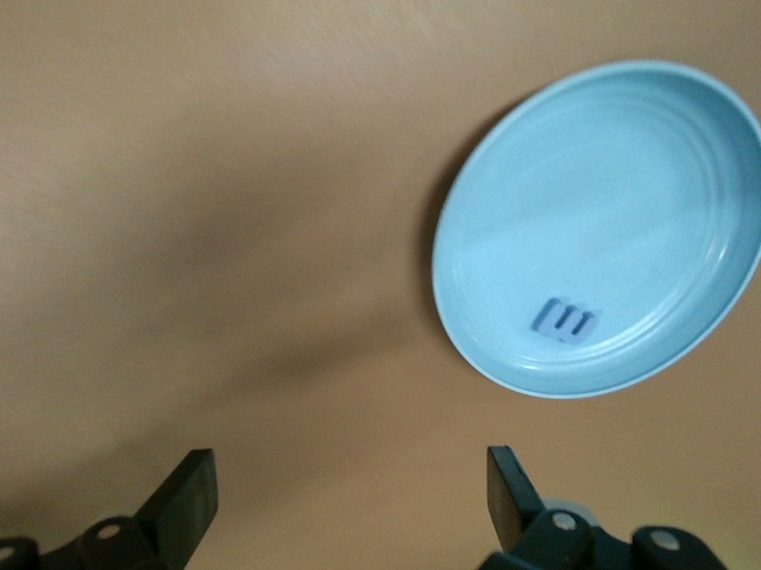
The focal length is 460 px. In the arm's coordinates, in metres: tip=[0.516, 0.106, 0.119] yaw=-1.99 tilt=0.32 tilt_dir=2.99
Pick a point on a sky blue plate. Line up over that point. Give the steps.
Sky blue plate: pixel (618, 202)
Where the gripper would land: (344, 299)
Error right in the image ≈ 0.163 m
Error up in the image ≈ 0.056 m
Image right, in the arm's axes = (cos(yaw), sin(yaw)) = (cos(-1.99), sin(-1.99)) = (-0.407, -0.913)
Image up, in the arm's axes = (-sin(yaw), cos(yaw)) = (0.913, -0.407)
Move = error right × image right + error up × image up = 0.163 × (-0.407, -0.913) + 0.056 × (0.913, -0.407) = (-0.015, -0.172) m
New position = tip + move = (0.516, 0.106) + (-0.015, -0.172) = (0.501, -0.066) m
Distance to move = √((-0.015)² + (-0.172)²) = 0.173 m
Already lined up (within 0.02 m)? 0.173 ≥ 0.02, so no
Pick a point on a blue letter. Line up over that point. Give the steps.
Blue letter: pixel (565, 322)
Where the gripper would land: (344, 299)
Error right in the image ≈ 0.139 m
Error up in the image ≈ -0.020 m
Image right, in the arm's axes = (cos(yaw), sin(yaw)) = (cos(-1.99), sin(-1.99)) = (-0.407, -0.913)
Image up, in the arm's axes = (-sin(yaw), cos(yaw)) = (0.913, -0.407)
Move = error right × image right + error up × image up = 0.139 × (-0.407, -0.913) + (-0.020) × (0.913, -0.407) = (-0.075, -0.119) m
New position = tip + move = (0.516, 0.106) + (-0.075, -0.119) = (0.441, -0.013) m
Distance to move = √((-0.075)² + (-0.119)²) = 0.141 m
Already lined up (within 0.02 m)? 0.141 ≥ 0.02, so no
